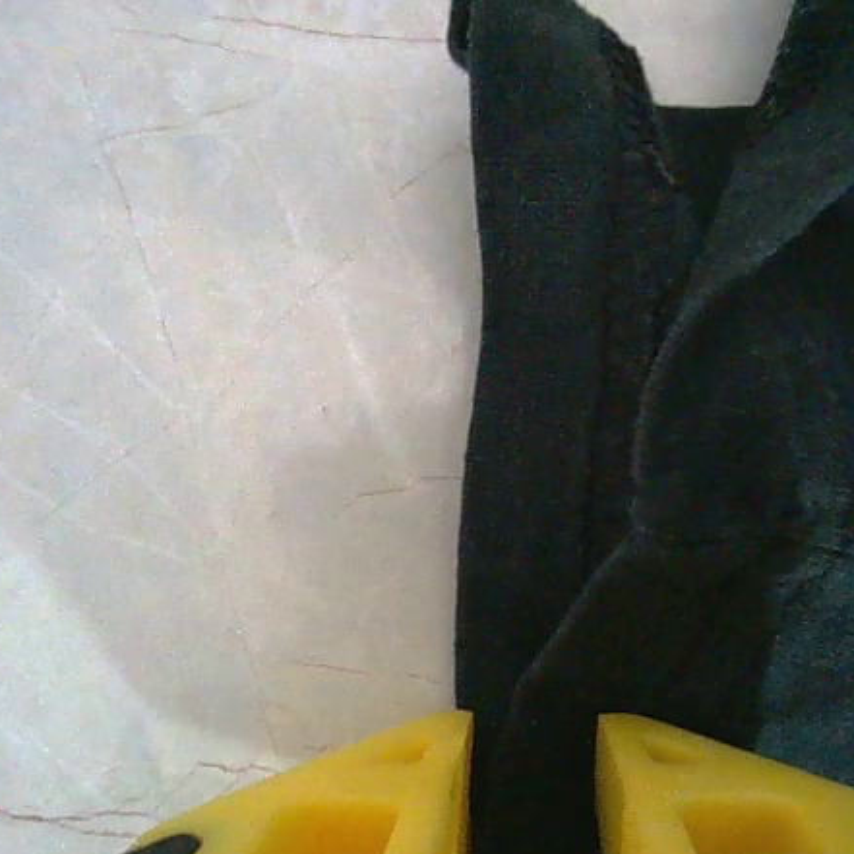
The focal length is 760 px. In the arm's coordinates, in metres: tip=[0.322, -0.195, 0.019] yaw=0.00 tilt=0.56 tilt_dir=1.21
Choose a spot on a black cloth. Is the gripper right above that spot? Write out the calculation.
Black cloth: pixel (812, 488)
Where the gripper would land: (539, 755)
Offset right in the picture ≈ 0.032 m
Offset up in the picture ≈ 0.032 m
Picture right, in the arm's axes = (cos(yaw), sin(yaw)) = (cos(0.00), sin(0.00)) = (1.000, 0.000)
Picture up, in the arm's axes = (-sin(yaw), cos(yaw)) = (0.000, 1.000)
Move = offset right × picture right + offset up × picture up = 0.032 × (1.000, 0.000) + 0.032 × (0.000, 1.000) = (0.032, 0.032) m
Goal = tip + move = (0.322, -0.195) + (0.032, 0.032) = (0.354, -0.163) m
Length of the move = √(0.032² + 0.032²) = 0.045 m
Lined up (within 0.02 m)? 0.045 ≥ 0.02, so no
